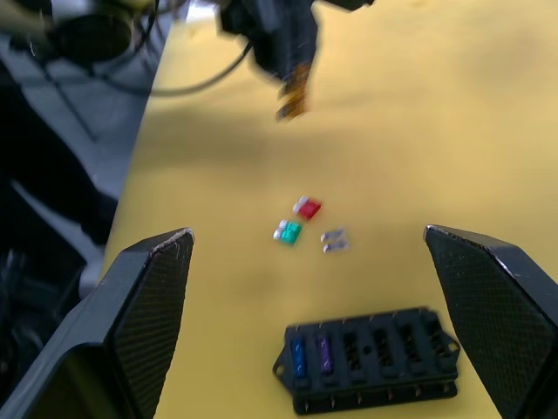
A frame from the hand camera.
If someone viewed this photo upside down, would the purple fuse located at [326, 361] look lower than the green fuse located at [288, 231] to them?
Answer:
No.
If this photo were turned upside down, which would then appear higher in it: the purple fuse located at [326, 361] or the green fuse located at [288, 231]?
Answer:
The purple fuse.
